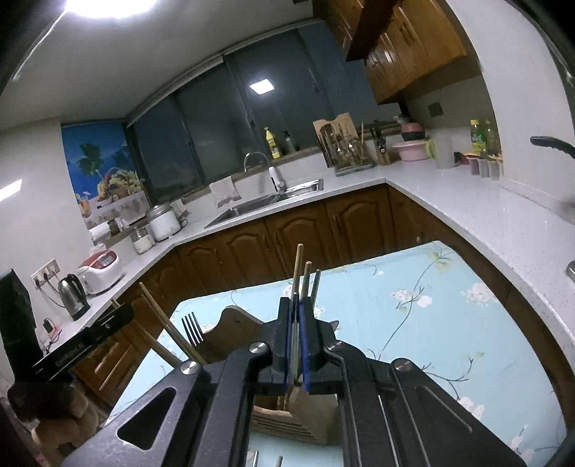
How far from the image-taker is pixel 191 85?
5.078ft

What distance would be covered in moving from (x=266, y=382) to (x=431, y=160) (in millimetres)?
1521

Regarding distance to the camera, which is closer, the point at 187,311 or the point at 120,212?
the point at 187,311

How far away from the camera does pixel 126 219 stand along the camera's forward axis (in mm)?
1673

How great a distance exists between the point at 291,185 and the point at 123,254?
150.9cm

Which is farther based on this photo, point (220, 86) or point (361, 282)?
point (220, 86)

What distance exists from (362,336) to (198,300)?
49.2 cm

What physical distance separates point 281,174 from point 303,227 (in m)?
0.62

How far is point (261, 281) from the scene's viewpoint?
1.44m

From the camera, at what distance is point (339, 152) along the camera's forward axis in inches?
53.41

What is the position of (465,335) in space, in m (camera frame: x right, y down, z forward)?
(0.259, 0.133, 0.235)

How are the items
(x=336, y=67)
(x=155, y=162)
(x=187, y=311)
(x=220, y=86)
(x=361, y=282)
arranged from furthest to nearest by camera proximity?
(x=155, y=162)
(x=220, y=86)
(x=336, y=67)
(x=187, y=311)
(x=361, y=282)

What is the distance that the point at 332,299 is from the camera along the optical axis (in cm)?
44.1

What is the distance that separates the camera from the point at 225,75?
1498mm

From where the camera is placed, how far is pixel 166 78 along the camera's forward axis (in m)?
1.39

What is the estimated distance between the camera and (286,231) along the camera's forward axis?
1.26m

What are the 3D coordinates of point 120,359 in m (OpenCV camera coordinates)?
(-0.872, 0.578, 0.762)
